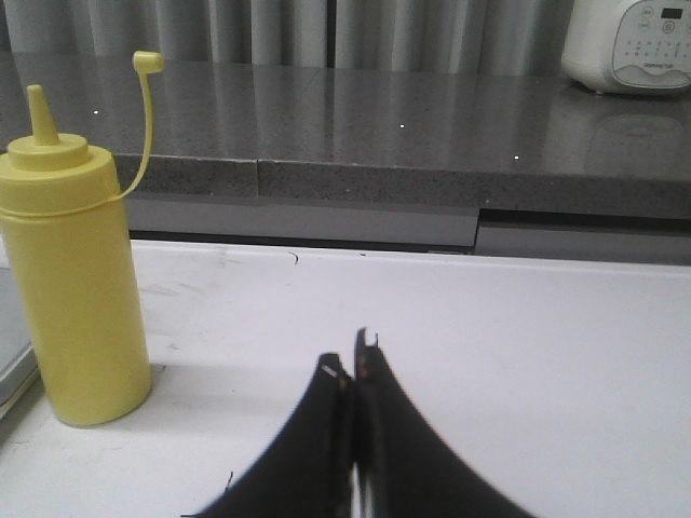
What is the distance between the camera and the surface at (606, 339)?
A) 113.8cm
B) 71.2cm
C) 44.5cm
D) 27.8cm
C

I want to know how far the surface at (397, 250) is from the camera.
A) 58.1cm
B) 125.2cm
A

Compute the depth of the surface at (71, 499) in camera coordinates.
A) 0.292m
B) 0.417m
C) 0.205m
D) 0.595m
A

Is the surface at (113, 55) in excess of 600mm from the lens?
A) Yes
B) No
A

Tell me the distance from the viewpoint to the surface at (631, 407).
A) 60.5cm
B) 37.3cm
B

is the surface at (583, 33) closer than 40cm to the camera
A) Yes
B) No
B

